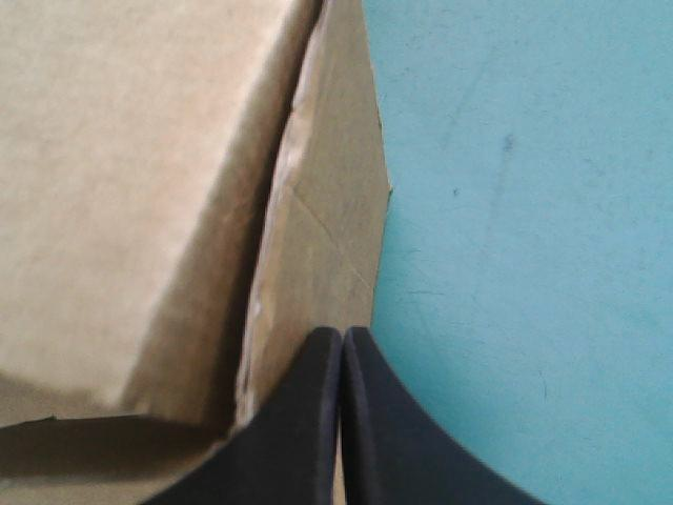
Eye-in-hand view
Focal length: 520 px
The z-distance from the camera to pixel column 384, row 57 is 29.2 centimetres.
The camera is separated from pixel column 67, row 365 by 8.0 centimetres.
The distance between the lens and pixel column 321, row 334 is 11.2 centimetres.
Pixel column 630, row 320 is at a depth of 24.2 centimetres.
Comparing pixel column 627, row 71 with pixel column 195, row 224, the object at greater depth is pixel column 627, row 71.
By my estimate, pixel column 564, row 144 is 26.6 centimetres from the camera.
Measured point to point, pixel column 564, row 144 and pixel column 67, row 365 are 25.2 centimetres apart.
